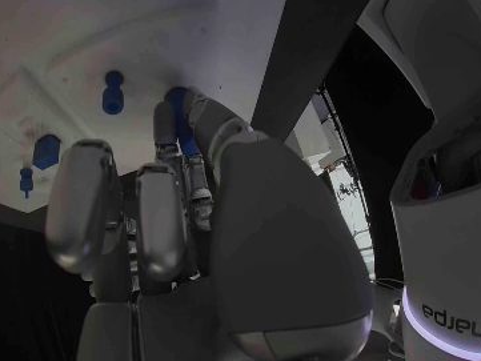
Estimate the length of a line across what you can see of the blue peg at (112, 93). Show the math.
True size ≈ 2.4 cm
Edges: (112, 71), (112, 115)
Size in pixels = 115 − 71 = 44 px
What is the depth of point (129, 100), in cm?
11.9
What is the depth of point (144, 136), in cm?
16.3
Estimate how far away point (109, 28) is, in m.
0.074
